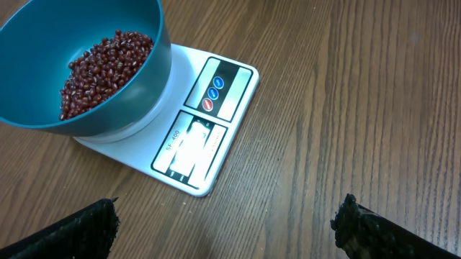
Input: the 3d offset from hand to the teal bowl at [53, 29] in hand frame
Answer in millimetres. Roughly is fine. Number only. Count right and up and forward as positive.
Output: [-192, 60, 201]
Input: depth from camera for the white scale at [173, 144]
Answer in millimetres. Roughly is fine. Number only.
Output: 236
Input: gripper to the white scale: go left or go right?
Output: left
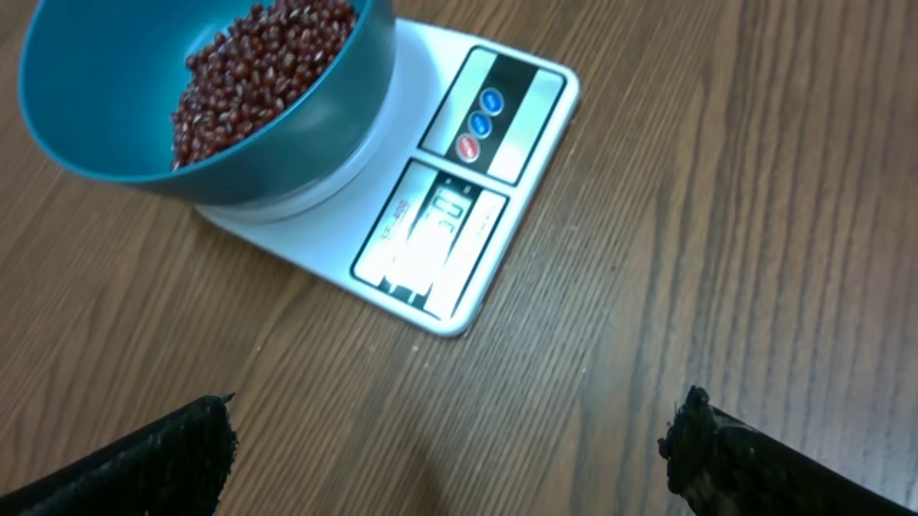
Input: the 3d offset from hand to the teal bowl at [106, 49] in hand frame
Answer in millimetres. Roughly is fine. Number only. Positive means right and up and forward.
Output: [-178, 65, 183]
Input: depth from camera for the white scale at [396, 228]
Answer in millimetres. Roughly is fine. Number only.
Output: 229
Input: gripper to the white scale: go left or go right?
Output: left
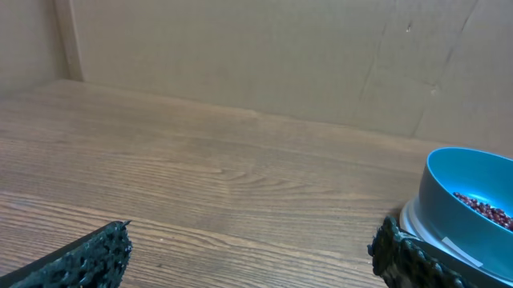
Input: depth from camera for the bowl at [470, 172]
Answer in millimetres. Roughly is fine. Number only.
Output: 341
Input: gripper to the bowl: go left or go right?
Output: right
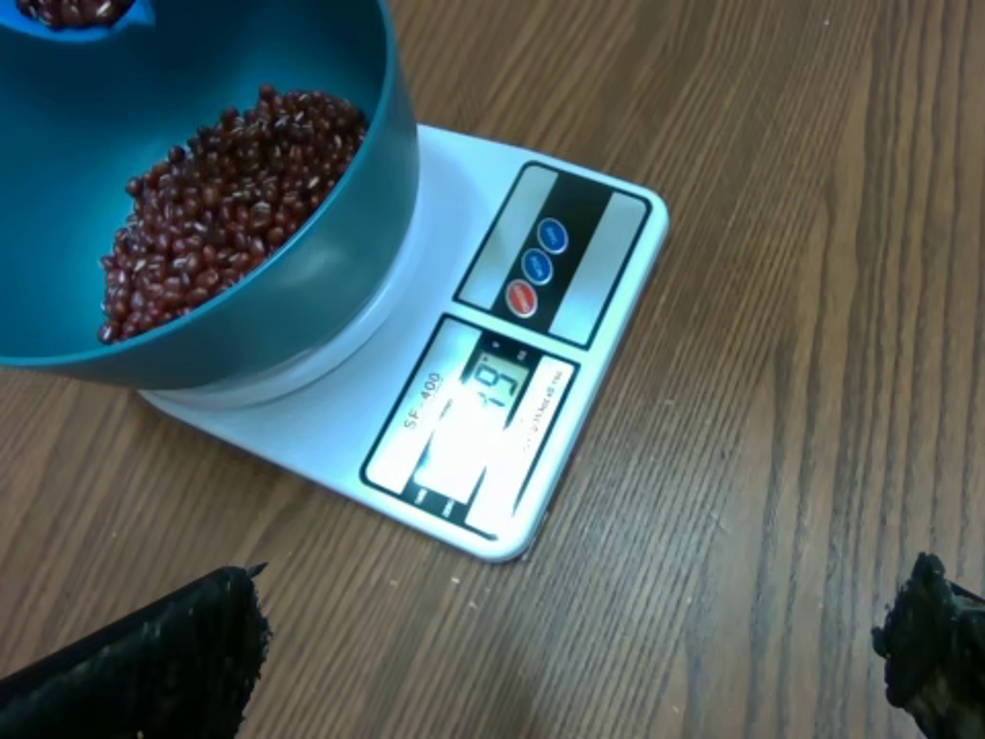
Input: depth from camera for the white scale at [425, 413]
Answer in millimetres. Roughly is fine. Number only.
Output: 236
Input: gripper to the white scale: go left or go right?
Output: left
